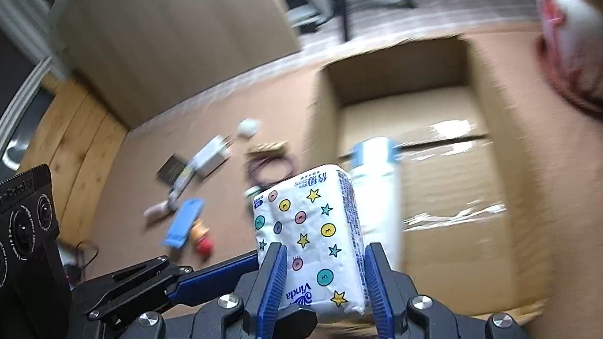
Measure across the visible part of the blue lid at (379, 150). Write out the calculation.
Actual size ≈ 4.1 cm
Endpoints: (351, 154), (396, 148)
Size in the image = √((396 − 351)² + (154 − 148)²) = 45 px
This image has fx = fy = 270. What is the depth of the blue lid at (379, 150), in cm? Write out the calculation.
Depth = focal length × actual size ÷ size in the image = 270 × 4.1 ÷ 45 = 24.6 cm
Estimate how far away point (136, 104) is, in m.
0.555
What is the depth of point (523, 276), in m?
0.152
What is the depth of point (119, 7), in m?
0.348
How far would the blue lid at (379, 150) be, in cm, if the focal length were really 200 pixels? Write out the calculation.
Depth = focal length × actual size ÷ size in the image = 200 × 4.1 ÷ 45 = 18.2 cm
